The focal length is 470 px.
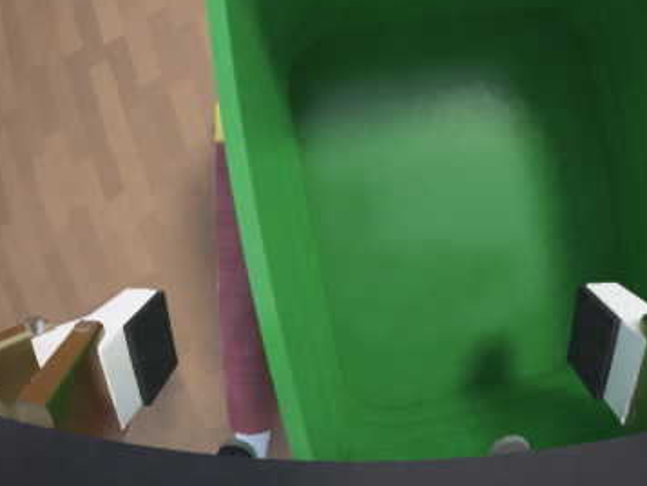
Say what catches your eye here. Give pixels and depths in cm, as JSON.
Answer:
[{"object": "marker", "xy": [240, 321], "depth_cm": 14.9}, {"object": "bin", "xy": [484, 145], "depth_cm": 15.2}]

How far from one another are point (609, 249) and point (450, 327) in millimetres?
67

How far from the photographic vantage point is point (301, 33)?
13.8 centimetres

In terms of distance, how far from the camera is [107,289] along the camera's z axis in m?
0.168

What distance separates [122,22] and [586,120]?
18.0 cm

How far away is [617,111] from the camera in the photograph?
0.132m

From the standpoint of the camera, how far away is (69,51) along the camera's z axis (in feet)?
0.530

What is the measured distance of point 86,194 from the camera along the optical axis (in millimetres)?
166

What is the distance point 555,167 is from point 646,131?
0.038 meters

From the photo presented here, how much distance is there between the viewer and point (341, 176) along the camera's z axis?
15.6 centimetres

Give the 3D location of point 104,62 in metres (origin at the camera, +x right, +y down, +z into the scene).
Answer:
(-0.086, -0.069, 0.161)

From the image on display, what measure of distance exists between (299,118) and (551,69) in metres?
0.092

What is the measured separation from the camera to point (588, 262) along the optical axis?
0.153 metres

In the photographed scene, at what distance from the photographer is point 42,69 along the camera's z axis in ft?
0.534

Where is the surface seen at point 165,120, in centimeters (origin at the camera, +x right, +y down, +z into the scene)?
(-5.8, -4.4, 16.1)
